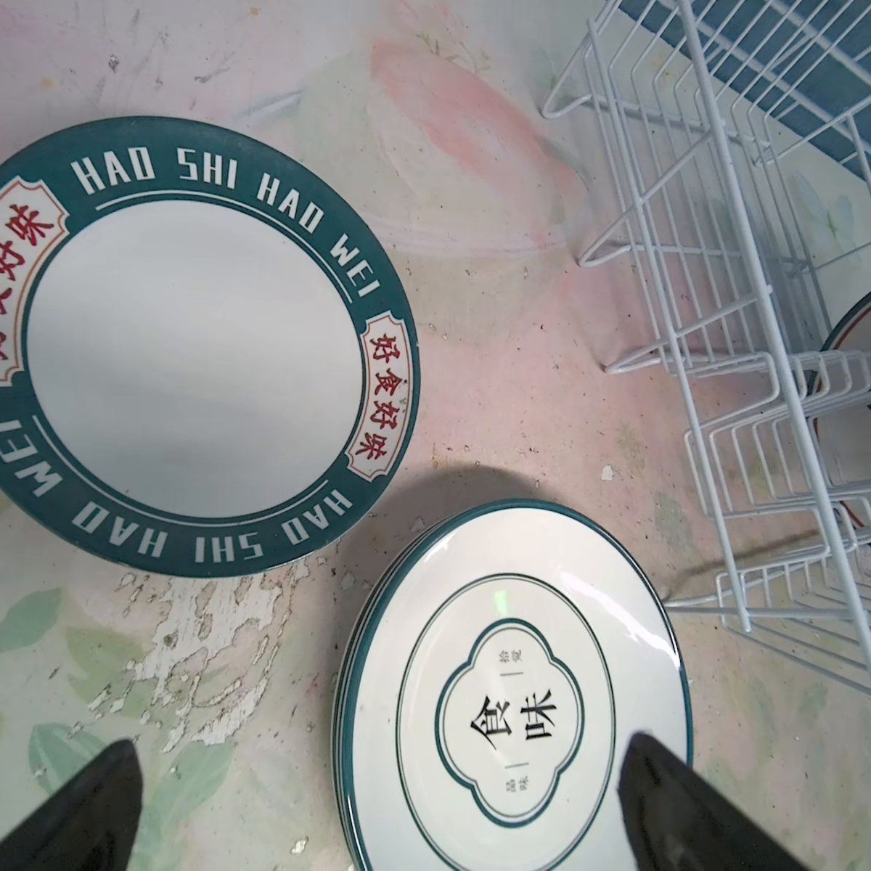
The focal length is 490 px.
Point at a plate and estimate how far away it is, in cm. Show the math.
Location: (176, 349)
Endpoints: (63, 537), (285, 157)
Size in the image = √((285 - 63)² + (537 - 157)²) = 440 px
True size ≈ 17.7 cm
Depth = focal length · true size / size in the image = 490 · 17.7 / 440 = 19.7 cm
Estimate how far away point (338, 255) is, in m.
0.232
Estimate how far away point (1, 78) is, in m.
0.222
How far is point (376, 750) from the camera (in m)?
0.209
